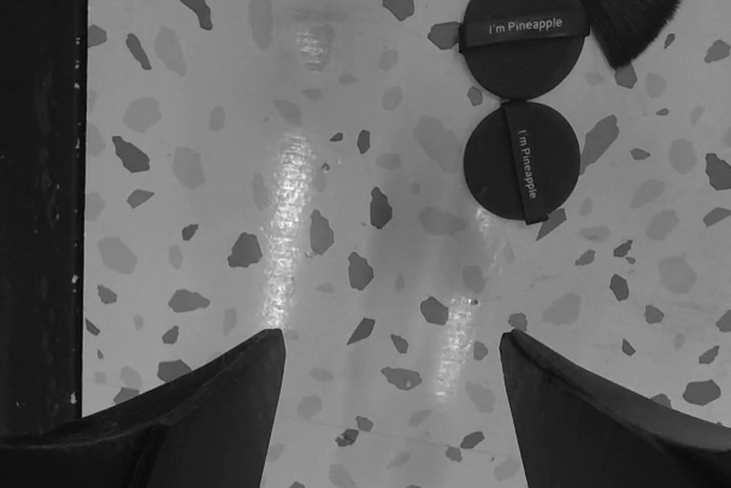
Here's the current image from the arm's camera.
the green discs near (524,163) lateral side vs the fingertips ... right
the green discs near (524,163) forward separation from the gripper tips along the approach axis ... 91 millimeters
